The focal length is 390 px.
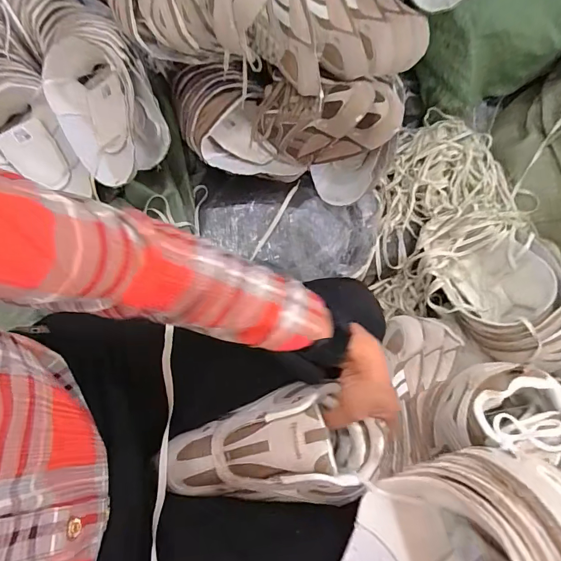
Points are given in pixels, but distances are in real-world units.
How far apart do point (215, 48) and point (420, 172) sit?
0.466 meters

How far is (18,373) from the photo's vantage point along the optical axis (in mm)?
204

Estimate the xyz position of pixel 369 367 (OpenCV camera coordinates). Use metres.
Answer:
(0.082, 0.082, 0.367)

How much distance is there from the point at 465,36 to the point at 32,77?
2.665 ft

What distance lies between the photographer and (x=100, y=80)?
25.87 inches

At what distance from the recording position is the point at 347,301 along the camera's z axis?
478 millimetres

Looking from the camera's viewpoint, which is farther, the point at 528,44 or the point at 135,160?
the point at 528,44

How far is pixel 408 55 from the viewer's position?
68.7 cm

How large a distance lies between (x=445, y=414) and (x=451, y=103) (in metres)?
0.707

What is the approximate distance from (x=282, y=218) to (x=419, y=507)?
493 millimetres

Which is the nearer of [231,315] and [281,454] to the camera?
[231,315]

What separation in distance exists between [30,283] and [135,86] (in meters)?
0.558

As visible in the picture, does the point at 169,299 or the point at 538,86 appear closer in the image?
the point at 169,299

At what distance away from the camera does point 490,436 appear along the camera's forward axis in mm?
417

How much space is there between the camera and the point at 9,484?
0.616 feet

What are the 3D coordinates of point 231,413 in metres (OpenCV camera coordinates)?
(-0.056, 0.151, 0.432)

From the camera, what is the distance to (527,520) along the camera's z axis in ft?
1.018

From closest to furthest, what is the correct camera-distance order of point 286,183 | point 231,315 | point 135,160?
1. point 231,315
2. point 135,160
3. point 286,183

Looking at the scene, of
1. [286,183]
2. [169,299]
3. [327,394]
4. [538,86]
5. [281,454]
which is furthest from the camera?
[538,86]

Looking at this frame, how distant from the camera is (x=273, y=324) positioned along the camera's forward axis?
0.332 meters

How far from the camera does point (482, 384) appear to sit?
436 millimetres

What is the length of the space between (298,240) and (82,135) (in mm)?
419

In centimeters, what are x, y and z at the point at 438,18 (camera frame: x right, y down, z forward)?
(29.7, -49.3, 76.6)
